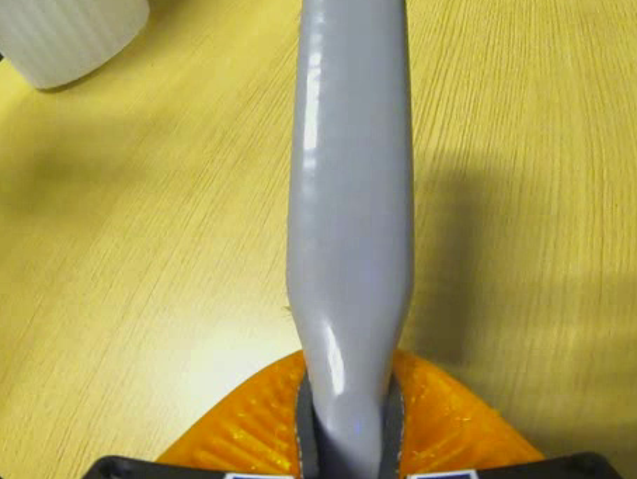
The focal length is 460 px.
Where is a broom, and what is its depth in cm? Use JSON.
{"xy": [351, 159], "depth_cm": 11.4}
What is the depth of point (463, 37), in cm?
26.2
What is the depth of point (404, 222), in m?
0.11
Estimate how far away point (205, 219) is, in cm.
22.0
